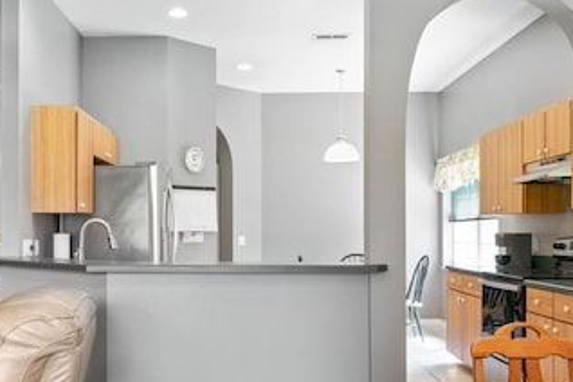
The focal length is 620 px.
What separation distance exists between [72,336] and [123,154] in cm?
398

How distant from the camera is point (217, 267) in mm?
3132

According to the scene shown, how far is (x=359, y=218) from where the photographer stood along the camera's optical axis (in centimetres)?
844

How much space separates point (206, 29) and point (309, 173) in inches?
123

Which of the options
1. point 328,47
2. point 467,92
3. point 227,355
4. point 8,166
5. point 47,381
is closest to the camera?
point 47,381

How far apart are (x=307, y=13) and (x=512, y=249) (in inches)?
110

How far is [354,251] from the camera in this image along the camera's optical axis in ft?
27.1

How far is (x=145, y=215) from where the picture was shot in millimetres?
4763

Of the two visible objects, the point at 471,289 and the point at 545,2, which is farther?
the point at 471,289

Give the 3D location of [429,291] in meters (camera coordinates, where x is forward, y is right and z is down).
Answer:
(8.26, 1.86, 1.33)

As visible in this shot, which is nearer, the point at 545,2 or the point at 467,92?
the point at 545,2

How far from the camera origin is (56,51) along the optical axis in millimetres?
4882

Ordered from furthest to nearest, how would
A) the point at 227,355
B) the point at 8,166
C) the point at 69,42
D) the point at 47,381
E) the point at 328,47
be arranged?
the point at 328,47 > the point at 69,42 > the point at 8,166 > the point at 227,355 > the point at 47,381

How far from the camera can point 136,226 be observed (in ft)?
15.6

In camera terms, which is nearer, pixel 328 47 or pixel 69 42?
pixel 69 42

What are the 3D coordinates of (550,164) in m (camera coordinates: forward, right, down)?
(4.71, 1.91, -0.18)

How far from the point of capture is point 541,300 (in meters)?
4.30

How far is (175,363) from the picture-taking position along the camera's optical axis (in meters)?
3.13

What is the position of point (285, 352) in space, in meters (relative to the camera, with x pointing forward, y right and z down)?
(3.17, -0.01, 0.84)

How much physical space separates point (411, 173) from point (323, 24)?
10.7 ft

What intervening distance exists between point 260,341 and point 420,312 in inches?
212

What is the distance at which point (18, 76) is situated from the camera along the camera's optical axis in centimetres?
396

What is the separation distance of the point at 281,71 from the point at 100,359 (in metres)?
4.76
